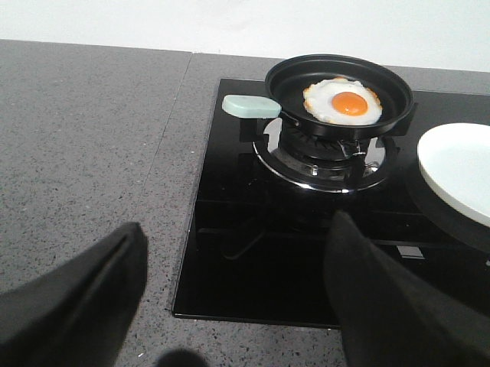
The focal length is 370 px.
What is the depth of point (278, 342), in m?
0.292
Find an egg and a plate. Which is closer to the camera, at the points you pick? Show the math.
Egg: at (339, 101), depth ≈ 42.6 cm
Plate: at (453, 151), depth ≈ 47.6 cm
Depths: 42.6 < 47.6
Answer: egg
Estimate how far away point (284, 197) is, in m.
0.410
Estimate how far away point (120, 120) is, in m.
0.519
